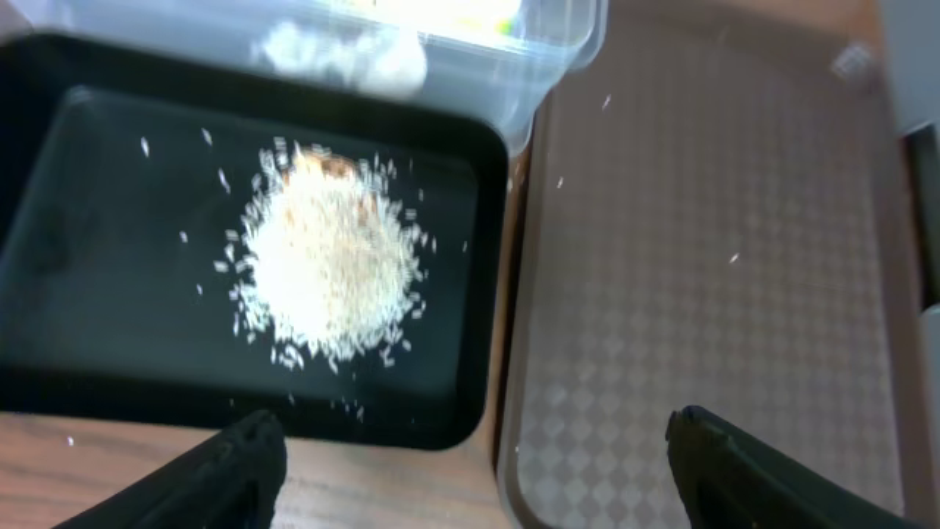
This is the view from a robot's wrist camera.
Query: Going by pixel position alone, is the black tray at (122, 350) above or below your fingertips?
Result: Above
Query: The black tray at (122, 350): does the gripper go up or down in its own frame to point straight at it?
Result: Down
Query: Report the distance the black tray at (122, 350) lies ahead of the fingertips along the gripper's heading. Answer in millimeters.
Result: 133 millimeters
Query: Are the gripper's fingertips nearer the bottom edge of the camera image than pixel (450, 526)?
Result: No
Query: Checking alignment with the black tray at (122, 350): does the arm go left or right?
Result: Left
